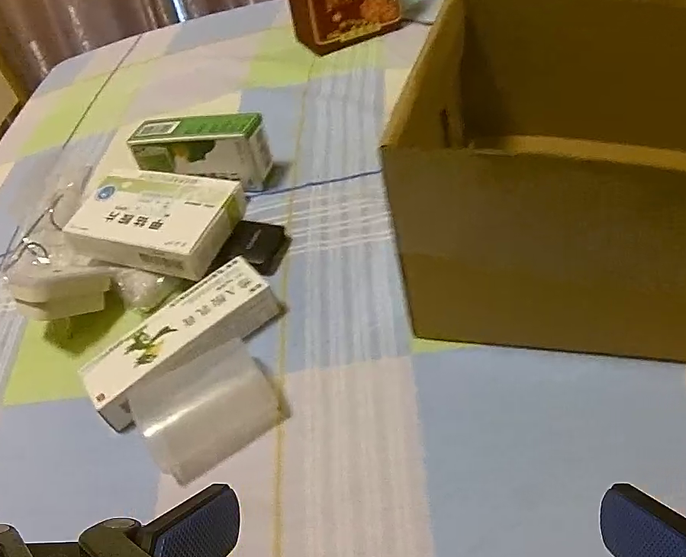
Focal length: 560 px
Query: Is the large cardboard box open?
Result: Yes, its top is open.
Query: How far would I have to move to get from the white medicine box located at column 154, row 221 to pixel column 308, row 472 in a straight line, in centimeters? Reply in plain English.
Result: The straight-line distance between the white medicine box located at column 154, row 221 and pixel column 308, row 472 is 19.4 cm.
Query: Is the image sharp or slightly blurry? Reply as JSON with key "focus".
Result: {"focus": "slightly blurry"}
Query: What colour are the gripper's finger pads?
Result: Dark blue and black.
